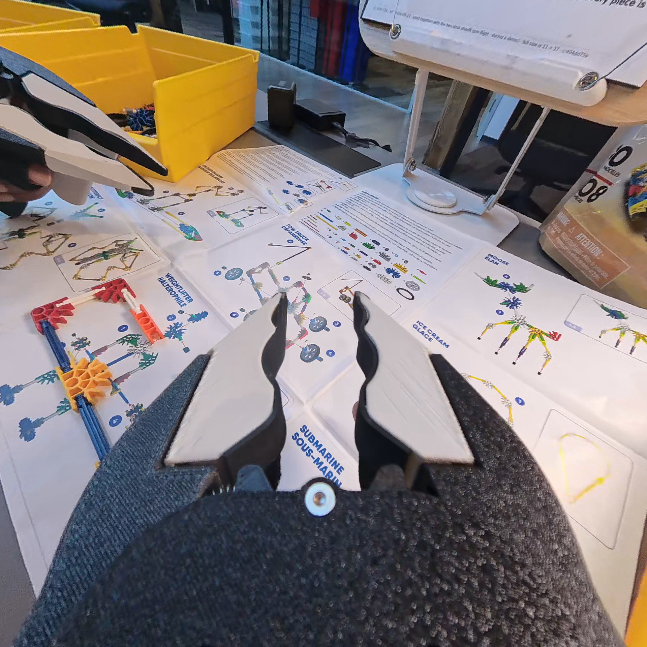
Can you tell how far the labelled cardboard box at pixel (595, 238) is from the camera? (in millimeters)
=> 301
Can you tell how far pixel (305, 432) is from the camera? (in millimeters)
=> 177
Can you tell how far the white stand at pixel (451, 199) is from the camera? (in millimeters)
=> 398
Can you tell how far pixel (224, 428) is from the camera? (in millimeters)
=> 69
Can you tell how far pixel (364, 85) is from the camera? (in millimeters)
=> 4080
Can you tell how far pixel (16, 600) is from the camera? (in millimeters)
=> 117
